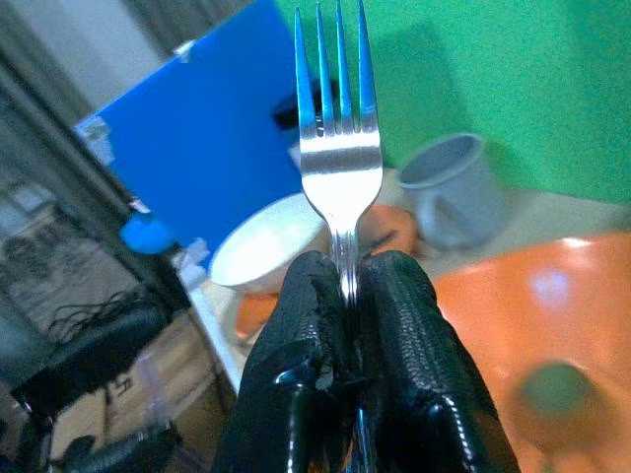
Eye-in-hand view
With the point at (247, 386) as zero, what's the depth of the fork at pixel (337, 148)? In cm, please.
5.8 cm.
